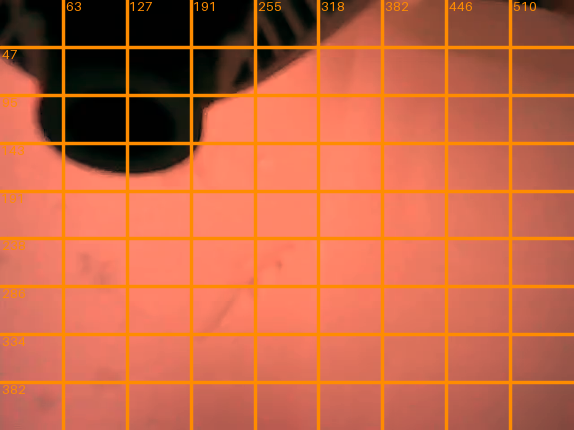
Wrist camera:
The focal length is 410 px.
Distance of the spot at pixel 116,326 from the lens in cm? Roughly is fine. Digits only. 23
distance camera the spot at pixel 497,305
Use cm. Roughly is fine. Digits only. 24
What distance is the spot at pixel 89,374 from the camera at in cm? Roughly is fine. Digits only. 24
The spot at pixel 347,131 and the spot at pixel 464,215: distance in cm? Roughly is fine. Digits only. 8
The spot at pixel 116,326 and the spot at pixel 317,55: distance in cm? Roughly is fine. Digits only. 18
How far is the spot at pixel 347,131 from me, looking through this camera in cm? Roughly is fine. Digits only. 21
